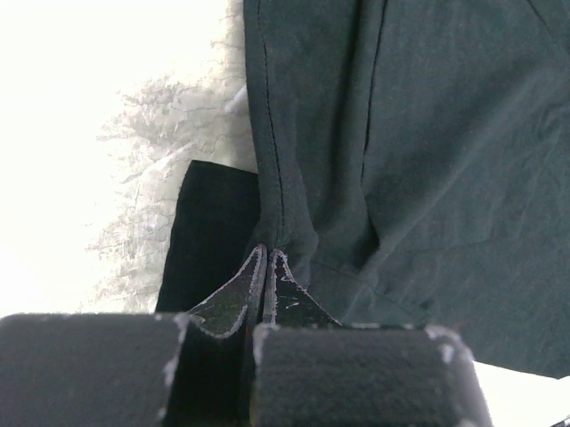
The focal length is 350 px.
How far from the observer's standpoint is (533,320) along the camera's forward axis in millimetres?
368

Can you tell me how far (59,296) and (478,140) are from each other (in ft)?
0.843

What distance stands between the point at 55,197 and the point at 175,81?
2.88 inches

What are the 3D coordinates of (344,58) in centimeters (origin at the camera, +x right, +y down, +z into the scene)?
(3.3, -8.5, 18.7)

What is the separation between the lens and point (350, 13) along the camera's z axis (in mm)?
181

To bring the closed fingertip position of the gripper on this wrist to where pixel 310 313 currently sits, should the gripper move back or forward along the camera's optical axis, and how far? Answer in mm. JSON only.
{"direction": "back", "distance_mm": 68}

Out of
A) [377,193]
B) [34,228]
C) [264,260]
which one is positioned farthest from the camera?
[377,193]

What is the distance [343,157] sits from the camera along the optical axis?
194mm

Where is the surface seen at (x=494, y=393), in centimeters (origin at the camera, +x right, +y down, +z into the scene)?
(23.7, 20.0, 38.6)

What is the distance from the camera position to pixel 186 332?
0.039 metres

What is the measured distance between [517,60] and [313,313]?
0.816 ft

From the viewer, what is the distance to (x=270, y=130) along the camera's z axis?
0.155 m

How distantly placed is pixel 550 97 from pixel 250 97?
0.791ft

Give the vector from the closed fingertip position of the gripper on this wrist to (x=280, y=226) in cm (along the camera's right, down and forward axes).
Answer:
(0.5, -1.3, 0.2)

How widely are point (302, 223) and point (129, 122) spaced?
95 mm

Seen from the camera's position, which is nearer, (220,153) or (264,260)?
(264,260)

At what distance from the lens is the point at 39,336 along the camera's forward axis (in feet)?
0.107

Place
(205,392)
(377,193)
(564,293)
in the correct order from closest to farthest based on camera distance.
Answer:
1. (205,392)
2. (377,193)
3. (564,293)

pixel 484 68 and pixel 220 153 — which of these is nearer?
pixel 220 153

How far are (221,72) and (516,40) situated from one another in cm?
20.2

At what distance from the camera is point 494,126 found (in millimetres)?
233

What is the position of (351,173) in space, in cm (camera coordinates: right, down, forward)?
(3.8, -2.4, 19.6)

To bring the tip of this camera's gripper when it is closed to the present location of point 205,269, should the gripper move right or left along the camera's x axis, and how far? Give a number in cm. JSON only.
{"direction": "left", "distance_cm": 3.5}

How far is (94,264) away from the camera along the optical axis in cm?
16.5

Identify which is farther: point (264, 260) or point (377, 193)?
point (377, 193)

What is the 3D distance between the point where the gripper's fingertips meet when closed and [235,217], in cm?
4.0

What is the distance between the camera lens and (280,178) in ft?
0.501
